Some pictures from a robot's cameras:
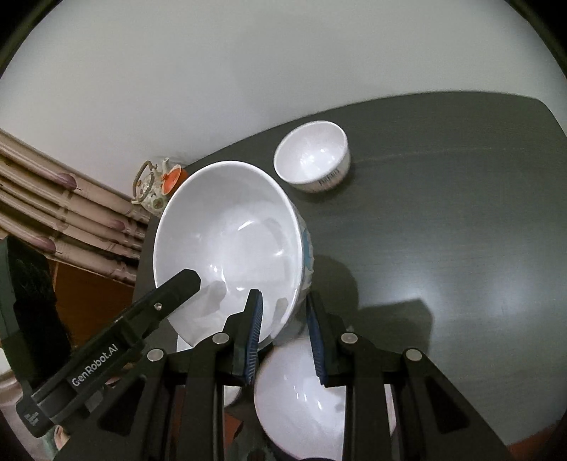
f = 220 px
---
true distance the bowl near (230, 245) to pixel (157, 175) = 48.9 cm
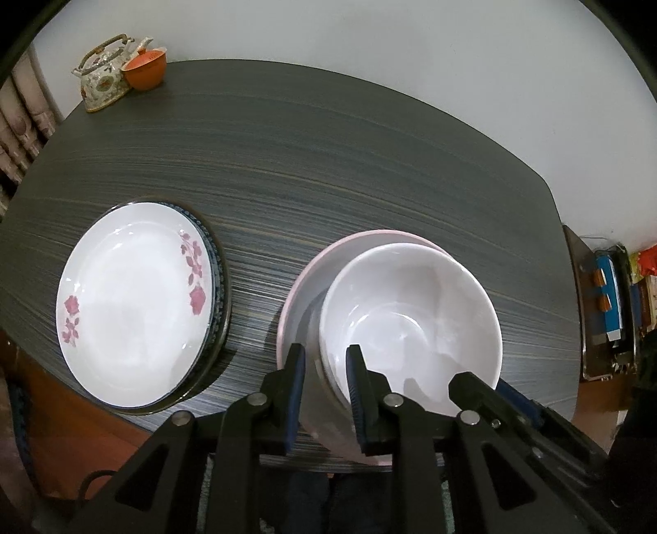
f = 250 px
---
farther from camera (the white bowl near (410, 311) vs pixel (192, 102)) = Pixel (192, 102)
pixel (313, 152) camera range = 26.9 cm
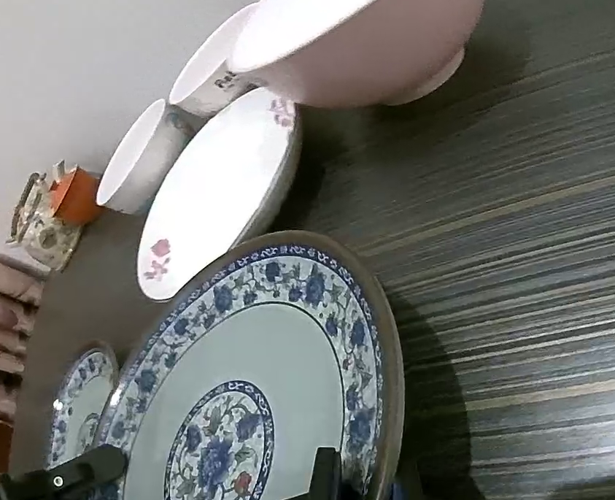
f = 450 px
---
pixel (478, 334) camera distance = 15.8 cm
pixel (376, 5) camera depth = 15.7 cm
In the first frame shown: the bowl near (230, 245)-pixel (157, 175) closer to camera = The bowl near (230, 245)
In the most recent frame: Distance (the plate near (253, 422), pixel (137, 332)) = 22.5 cm
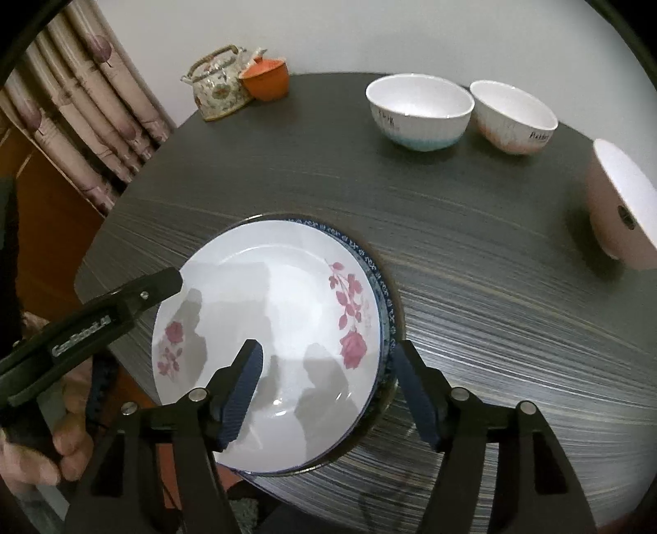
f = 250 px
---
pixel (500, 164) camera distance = 21.2 cm
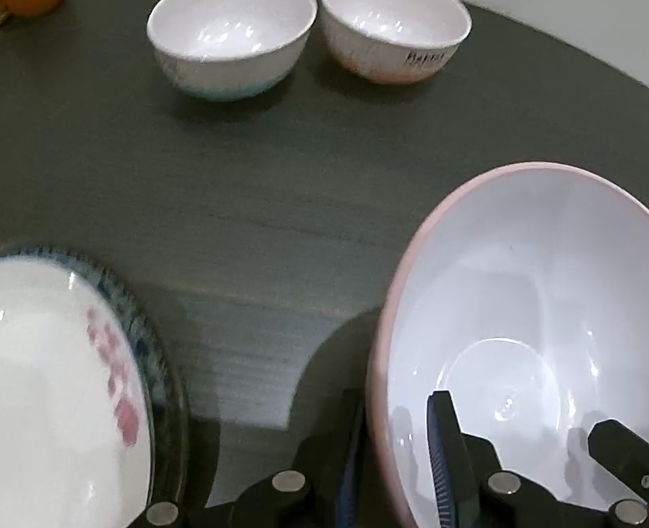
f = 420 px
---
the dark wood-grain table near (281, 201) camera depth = 24.5 cm
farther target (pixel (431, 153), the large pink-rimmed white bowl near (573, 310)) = Pixel (431, 153)
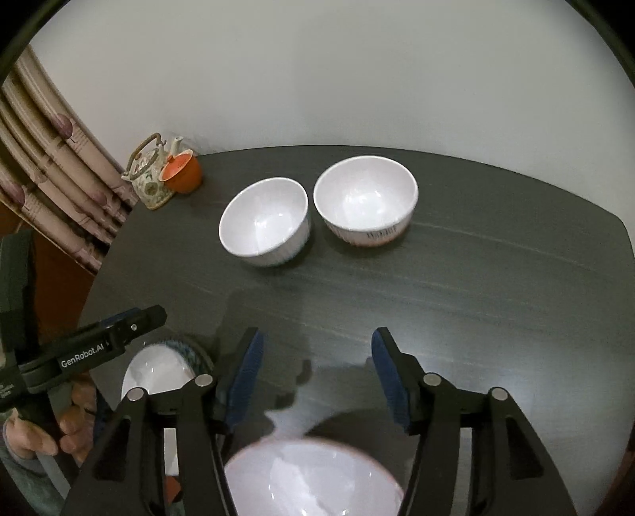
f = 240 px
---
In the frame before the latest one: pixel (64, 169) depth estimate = 23.6 cm
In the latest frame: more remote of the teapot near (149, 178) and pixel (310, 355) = The teapot near (149, 178)
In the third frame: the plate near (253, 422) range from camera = 17.2 cm
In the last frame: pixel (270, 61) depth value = 27.9 cm
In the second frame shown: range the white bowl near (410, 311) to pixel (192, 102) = 39.1 cm
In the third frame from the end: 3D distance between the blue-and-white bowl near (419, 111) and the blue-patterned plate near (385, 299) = 23.5 cm
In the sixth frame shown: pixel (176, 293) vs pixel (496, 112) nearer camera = Pixel (496, 112)
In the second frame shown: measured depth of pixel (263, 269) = 21.9 cm
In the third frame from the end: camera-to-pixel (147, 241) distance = 27.4 cm
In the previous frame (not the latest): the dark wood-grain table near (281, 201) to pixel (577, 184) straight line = 16.1 cm
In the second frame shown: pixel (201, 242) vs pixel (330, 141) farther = Pixel (330, 141)
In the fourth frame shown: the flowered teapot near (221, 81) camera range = 31.9 cm
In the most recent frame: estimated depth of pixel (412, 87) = 25.8 cm
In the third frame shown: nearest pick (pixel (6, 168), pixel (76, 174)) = Pixel (76, 174)
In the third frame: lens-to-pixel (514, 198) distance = 17.4 cm
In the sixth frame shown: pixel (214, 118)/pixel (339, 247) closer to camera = Pixel (339, 247)
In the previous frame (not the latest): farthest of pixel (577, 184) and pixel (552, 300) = Pixel (552, 300)
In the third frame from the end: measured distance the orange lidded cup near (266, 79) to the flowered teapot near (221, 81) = 9.2 cm
